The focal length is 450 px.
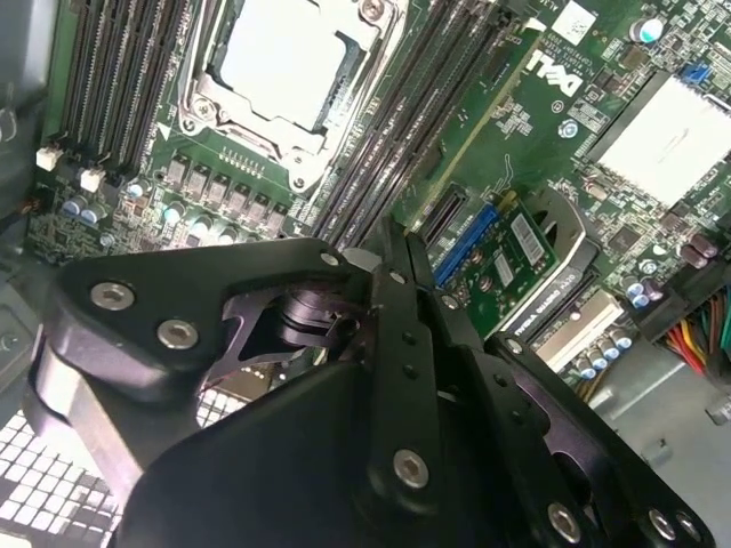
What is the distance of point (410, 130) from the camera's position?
0.658 ft

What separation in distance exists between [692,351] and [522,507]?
19.6cm

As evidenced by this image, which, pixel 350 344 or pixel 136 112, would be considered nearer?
pixel 350 344

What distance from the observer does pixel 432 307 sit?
12.8 centimetres

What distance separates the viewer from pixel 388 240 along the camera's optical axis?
0.153m

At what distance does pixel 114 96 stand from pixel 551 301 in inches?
8.00

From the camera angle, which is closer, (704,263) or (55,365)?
(55,365)

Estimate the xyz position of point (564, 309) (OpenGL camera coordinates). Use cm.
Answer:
(10.6, -2.1, -23.8)

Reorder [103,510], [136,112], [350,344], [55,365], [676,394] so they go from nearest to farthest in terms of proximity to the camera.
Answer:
[55,365], [350,344], [103,510], [136,112], [676,394]

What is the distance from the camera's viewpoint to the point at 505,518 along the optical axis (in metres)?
0.069

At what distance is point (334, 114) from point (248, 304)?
0.126 metres

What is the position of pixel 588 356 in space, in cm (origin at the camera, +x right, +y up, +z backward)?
(13.1, -5.0, -26.2)

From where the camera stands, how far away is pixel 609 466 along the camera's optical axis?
3.68 inches

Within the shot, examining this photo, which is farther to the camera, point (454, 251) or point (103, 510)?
point (454, 251)

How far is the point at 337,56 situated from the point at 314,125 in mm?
30

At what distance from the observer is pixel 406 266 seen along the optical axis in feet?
0.465

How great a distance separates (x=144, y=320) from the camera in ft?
0.235

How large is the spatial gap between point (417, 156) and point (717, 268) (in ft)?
0.500

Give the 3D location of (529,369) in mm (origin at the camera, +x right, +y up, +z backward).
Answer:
(42, -25, -116)

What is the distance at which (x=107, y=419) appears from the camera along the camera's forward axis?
2.56 inches

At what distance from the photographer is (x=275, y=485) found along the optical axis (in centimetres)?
6.1

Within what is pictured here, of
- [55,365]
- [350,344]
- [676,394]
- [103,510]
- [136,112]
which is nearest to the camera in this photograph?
[55,365]

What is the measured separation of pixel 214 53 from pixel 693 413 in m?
0.271
